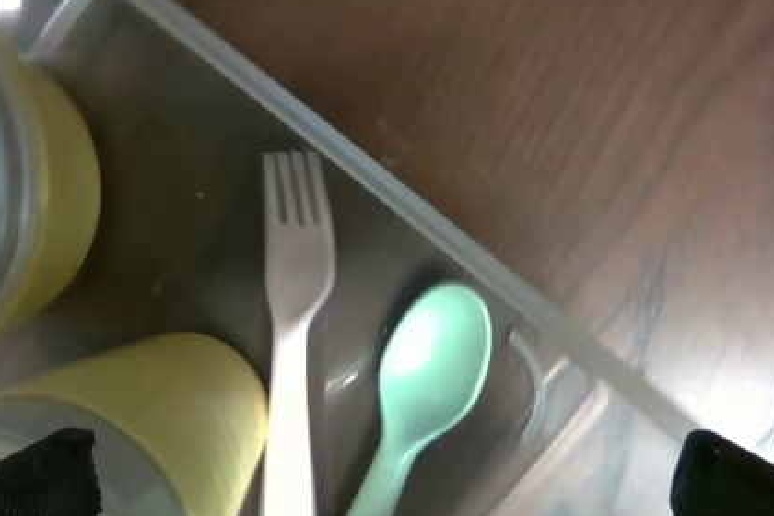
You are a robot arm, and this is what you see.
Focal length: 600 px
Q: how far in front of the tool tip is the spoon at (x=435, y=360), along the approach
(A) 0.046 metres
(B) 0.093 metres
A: (B) 0.093 metres
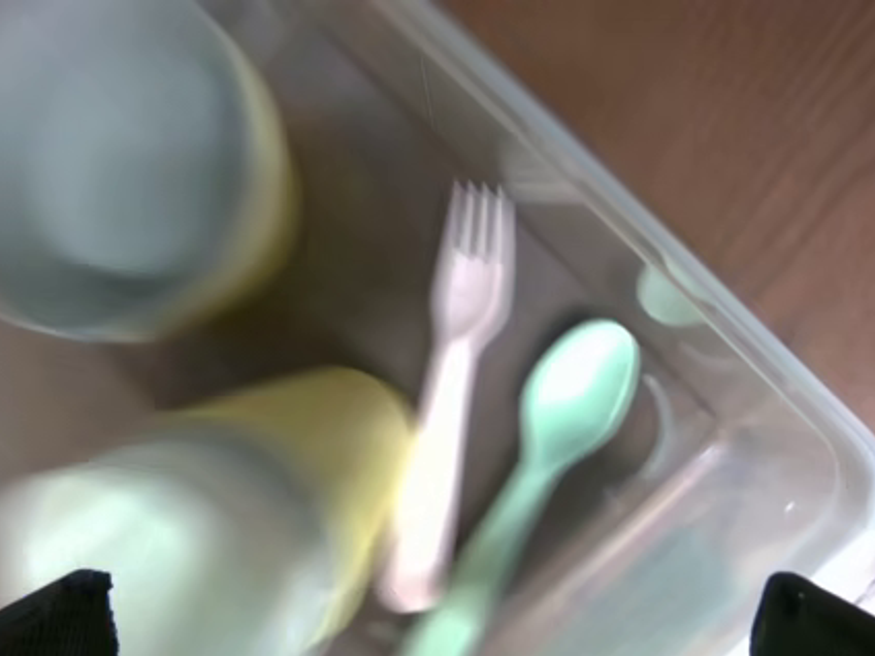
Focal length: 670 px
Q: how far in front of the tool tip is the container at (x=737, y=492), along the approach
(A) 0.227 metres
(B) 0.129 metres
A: (B) 0.129 metres
